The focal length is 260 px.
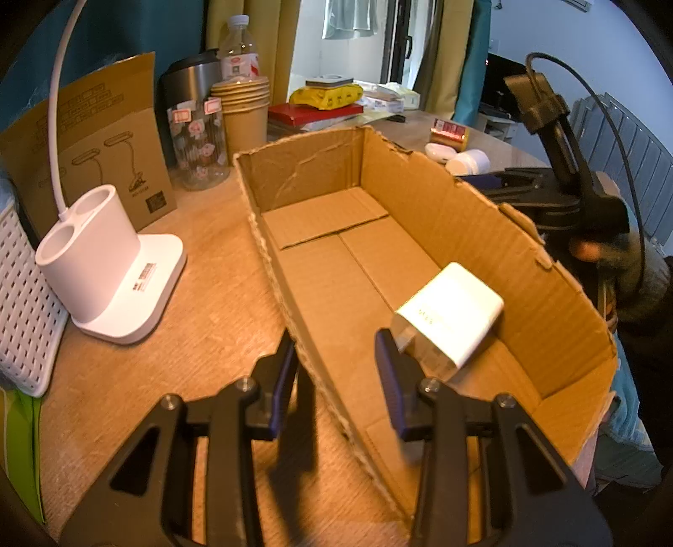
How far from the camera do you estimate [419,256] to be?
195 mm

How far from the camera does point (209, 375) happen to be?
0.418ft

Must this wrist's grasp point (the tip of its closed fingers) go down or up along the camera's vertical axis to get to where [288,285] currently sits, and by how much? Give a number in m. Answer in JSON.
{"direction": "up", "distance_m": 0.025}

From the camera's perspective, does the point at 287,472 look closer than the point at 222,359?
Yes

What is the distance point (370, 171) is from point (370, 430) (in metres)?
0.211

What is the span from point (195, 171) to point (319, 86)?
27.9 cm

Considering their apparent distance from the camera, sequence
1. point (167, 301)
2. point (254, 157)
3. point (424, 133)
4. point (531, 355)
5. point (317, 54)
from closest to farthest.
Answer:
point (531, 355), point (167, 301), point (254, 157), point (424, 133), point (317, 54)

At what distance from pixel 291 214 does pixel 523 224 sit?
183 millimetres

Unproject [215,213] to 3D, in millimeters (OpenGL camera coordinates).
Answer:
(-119, 58, -234)

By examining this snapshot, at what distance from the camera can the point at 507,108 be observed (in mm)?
1212

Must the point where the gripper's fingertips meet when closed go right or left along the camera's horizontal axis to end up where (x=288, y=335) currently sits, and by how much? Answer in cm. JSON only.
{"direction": "left", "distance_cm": 2.0}

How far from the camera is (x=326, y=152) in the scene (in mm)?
215

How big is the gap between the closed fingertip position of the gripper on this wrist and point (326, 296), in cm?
4.3

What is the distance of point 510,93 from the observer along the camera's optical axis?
1.138 meters

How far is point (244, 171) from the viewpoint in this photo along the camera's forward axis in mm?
185

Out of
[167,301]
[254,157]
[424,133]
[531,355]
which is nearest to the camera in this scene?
[531,355]

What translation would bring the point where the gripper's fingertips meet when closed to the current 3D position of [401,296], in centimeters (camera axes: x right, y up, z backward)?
(4.5, 1.8, -3.9)

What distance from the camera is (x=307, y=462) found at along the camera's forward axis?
3.95 inches

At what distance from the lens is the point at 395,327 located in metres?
0.136

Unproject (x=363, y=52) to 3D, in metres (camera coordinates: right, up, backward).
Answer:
(0.256, 1.956, -1.675)

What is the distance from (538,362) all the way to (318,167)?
23.1cm

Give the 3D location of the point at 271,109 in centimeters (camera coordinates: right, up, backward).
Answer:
(-11.4, 29.3, -39.0)

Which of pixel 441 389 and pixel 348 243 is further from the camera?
pixel 348 243

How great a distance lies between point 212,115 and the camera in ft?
0.703

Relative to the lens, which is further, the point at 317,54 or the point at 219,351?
the point at 317,54

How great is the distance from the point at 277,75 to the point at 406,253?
43.6cm
